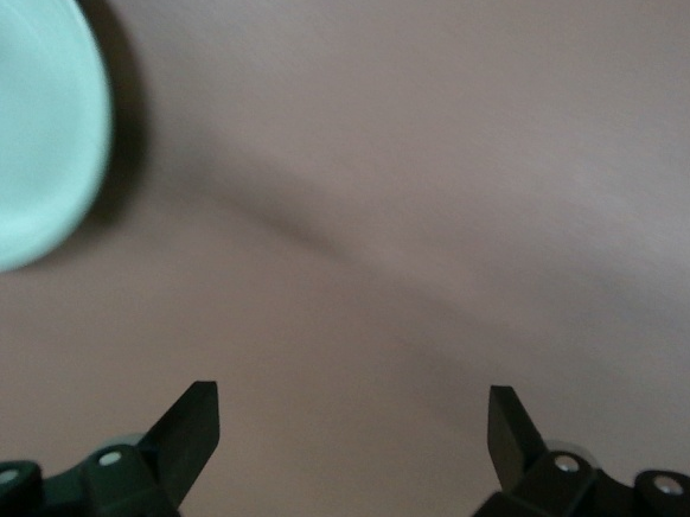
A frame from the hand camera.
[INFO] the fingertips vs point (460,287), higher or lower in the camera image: lower
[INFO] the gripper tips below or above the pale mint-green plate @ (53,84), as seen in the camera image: below
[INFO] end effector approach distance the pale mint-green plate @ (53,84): 94 millimetres
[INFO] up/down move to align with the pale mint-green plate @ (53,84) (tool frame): up 137 millimetres
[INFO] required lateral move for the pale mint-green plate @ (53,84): left
